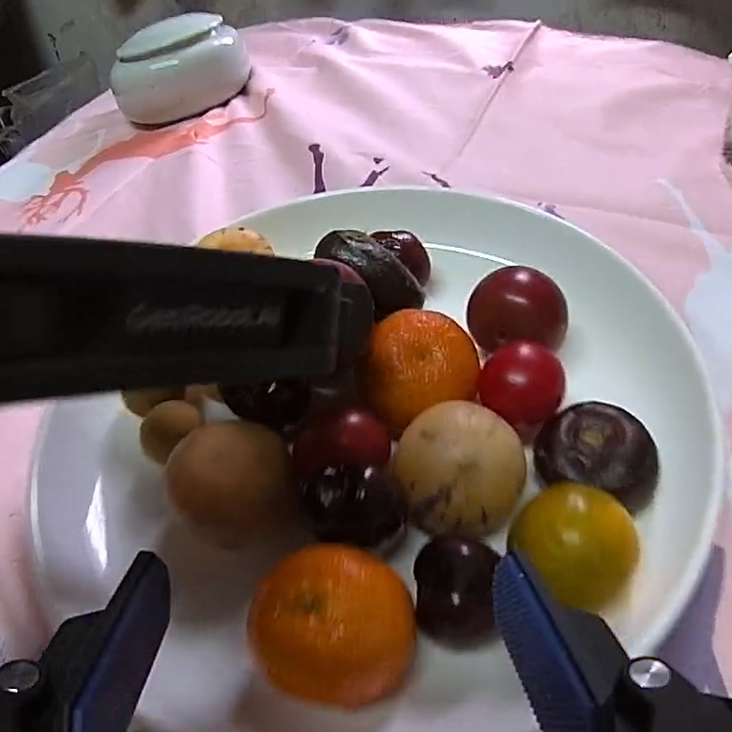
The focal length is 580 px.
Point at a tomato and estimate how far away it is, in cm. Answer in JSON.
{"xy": [522, 381], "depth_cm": 18.5}
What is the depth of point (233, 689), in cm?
16.1
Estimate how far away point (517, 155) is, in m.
0.342
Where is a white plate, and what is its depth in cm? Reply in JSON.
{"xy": [95, 495], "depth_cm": 21.2}
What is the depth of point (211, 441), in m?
0.182
